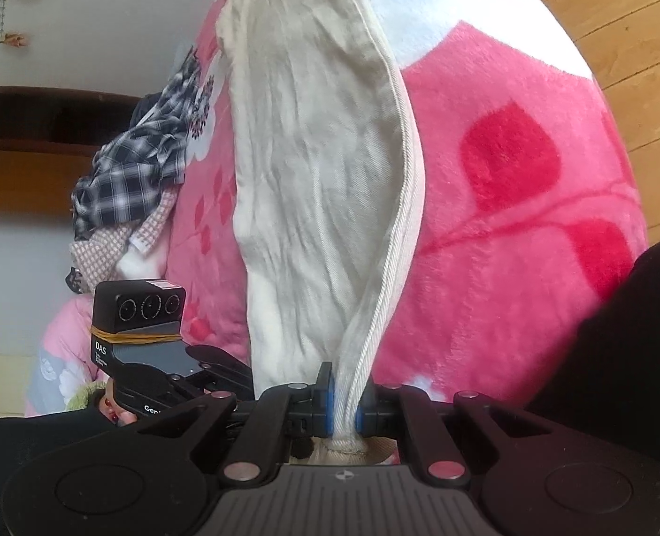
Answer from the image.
[request] I need to know which of the spot at x=531, y=295 and the spot at x=51, y=182 is farther from the camera.
a. the spot at x=51, y=182 b. the spot at x=531, y=295
[reply] a. the spot at x=51, y=182
[request] how far away is the spot at x=231, y=182 from the camera in this shot
a. 0.763 m b. 0.386 m c. 0.275 m d. 0.543 m
[reply] b. 0.386 m
[request] how far is it the spot at x=421, y=289 to the spot at x=551, y=222
a. 0.032 m b. 0.069 m
[reply] b. 0.069 m
[request] In terms of distance to the camera, which is greater: the spot at x=551, y=222 or the spot at x=443, y=245?
a. the spot at x=551, y=222 b. the spot at x=443, y=245
[reply] b. the spot at x=443, y=245
[request] depth of the spot at x=548, y=133
a. 0.071 m b. 0.232 m c. 0.419 m d. 0.129 m
[reply] d. 0.129 m
[request] How far into the scene is the spot at x=421, y=289, counting from the camera?
a. 0.163 m b. 0.089 m
[reply] a. 0.163 m
[request] What distance is there between the spot at x=531, y=295 and the spot at x=51, y=182?
a. 0.935 m b. 1.658 m c. 2.939 m d. 0.528 m
[reply] c. 2.939 m
[request] Using depth, how far is the spot at x=231, y=182 from the spot at x=548, y=133?
a. 0.178 m b. 0.336 m c. 0.095 m
[reply] b. 0.336 m
